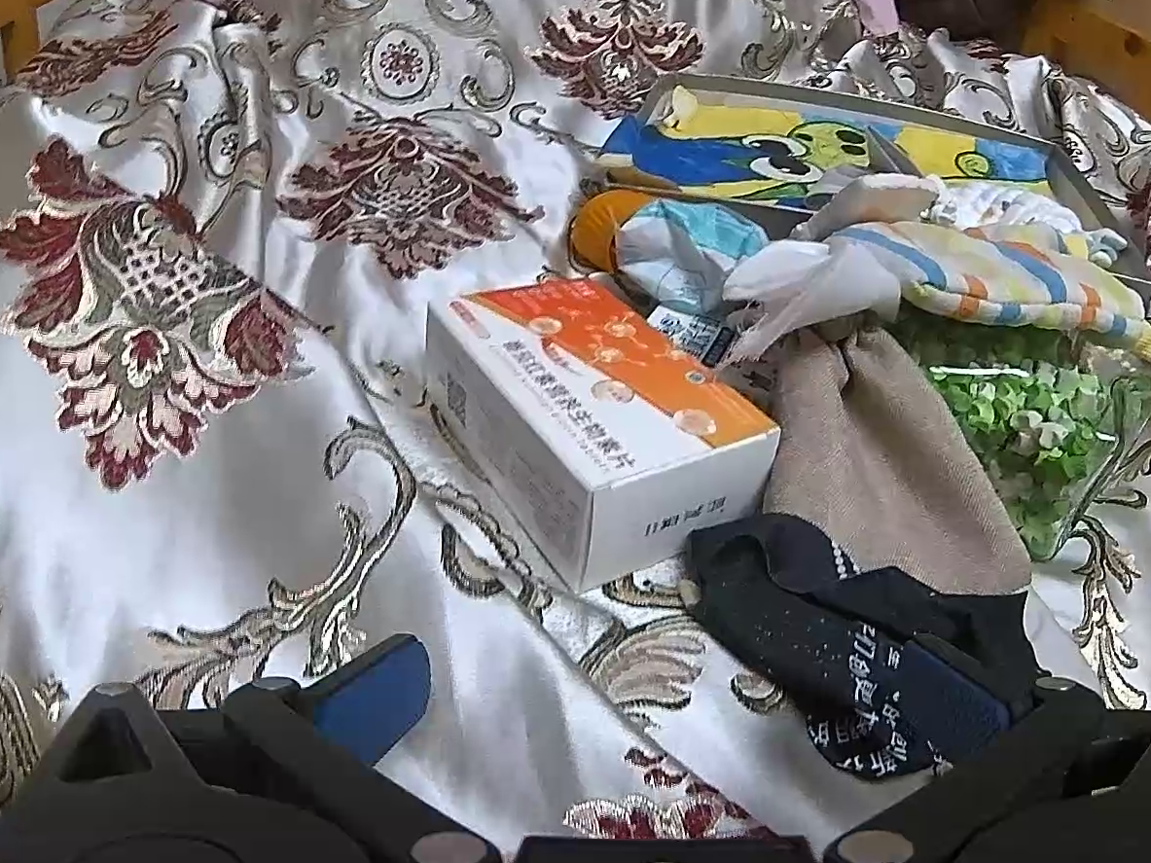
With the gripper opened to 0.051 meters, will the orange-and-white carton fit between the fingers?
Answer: No.
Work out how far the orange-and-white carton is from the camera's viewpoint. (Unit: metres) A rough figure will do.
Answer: About 0.22 meters.
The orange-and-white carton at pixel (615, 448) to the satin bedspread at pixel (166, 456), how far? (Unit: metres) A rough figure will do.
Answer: About 0.15 meters.
